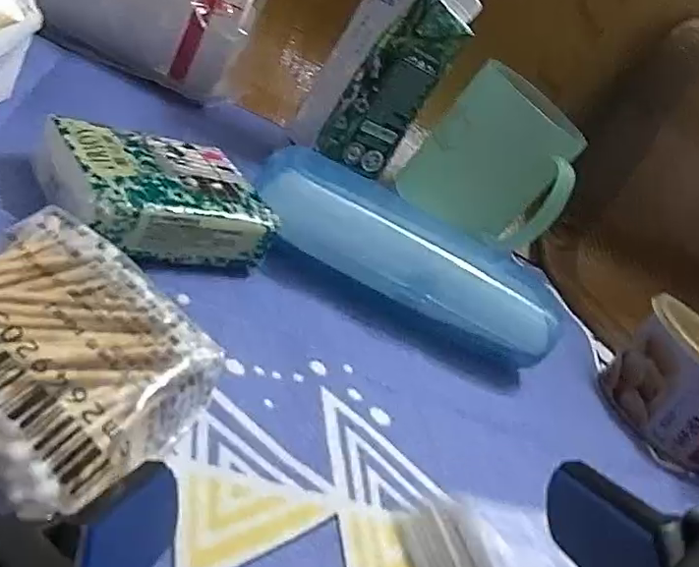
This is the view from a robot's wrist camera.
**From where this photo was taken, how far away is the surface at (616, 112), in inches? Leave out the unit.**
20

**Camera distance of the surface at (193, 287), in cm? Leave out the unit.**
23

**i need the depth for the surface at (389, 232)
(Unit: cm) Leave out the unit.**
28

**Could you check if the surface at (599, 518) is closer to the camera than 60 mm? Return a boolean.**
false

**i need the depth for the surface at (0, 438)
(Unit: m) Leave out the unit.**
0.12

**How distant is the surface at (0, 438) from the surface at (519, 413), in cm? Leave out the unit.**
21

